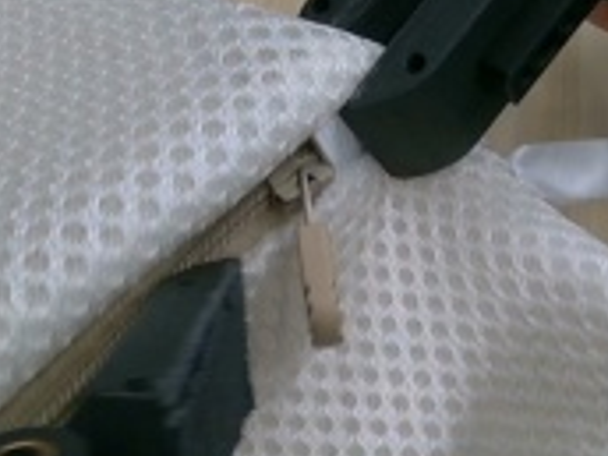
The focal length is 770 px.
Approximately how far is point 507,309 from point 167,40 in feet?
0.21

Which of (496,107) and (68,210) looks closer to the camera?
(68,210)

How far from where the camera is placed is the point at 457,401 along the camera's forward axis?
11.0 centimetres

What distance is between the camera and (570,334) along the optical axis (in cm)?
11.5

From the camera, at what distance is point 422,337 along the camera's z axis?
0.11 metres

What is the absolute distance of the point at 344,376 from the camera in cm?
10.8

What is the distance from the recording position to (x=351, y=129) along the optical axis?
0.357 feet

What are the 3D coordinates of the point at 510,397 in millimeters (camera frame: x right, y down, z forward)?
(31, 26, 112)

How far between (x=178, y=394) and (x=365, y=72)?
0.06m

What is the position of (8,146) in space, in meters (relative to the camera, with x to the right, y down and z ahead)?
(-0.038, -0.010, 0.104)

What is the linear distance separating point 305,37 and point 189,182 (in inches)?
1.05

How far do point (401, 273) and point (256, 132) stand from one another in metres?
0.03

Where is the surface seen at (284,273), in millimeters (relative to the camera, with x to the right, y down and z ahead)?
(-2, 6, 107)

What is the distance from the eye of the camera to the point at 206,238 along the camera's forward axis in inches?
3.94

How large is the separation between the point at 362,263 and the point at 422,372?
0.02 meters

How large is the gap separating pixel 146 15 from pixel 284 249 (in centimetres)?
3.8

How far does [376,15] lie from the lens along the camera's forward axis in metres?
0.12

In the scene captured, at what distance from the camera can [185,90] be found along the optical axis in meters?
0.10

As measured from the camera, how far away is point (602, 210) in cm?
21.0

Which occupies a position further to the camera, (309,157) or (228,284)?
(309,157)

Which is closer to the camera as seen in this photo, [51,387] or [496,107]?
[51,387]
